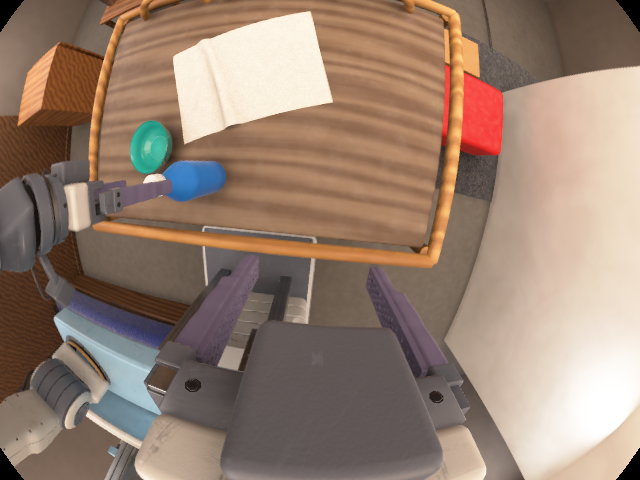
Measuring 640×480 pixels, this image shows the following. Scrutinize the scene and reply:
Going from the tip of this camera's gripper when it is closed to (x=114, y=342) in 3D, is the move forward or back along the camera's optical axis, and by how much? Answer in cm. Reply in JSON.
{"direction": "forward", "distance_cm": 7.2}

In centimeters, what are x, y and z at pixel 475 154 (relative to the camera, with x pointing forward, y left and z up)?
(103.5, -88.3, 48.6)

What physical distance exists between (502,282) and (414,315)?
1.383 metres

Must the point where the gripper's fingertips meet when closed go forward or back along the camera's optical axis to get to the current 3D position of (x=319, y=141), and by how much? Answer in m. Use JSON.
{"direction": "forward", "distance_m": 0.282}

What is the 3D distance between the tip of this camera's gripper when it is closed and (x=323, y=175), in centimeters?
34.4

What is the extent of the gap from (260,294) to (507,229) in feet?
4.675

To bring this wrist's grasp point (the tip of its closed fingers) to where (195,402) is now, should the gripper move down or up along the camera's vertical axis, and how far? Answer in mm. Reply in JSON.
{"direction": "down", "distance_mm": 17}

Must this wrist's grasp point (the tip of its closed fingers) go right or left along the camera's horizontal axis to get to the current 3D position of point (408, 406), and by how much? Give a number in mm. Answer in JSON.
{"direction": "right", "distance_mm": 19}

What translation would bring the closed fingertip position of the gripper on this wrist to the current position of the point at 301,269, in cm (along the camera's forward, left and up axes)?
(89.3, 8.1, -11.4)

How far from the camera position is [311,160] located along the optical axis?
461 mm

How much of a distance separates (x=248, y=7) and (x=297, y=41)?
0.180m

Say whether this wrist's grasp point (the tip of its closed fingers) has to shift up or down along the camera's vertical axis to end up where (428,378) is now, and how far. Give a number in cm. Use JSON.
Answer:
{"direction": "down", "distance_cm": 1.9}

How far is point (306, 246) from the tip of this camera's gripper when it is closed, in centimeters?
34.0

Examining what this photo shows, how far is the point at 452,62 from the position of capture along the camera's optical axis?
376 mm

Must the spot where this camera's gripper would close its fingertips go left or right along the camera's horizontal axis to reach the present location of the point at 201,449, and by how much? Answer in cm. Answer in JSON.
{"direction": "left", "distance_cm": 2.0}

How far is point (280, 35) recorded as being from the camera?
0.365 m

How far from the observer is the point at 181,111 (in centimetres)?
41.0

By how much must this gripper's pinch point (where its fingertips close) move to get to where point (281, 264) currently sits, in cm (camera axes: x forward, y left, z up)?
(88.3, 17.4, -9.0)

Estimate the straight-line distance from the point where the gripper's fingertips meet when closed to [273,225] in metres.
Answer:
0.354

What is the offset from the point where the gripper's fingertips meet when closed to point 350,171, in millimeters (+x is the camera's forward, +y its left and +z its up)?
(303, -69, 169)
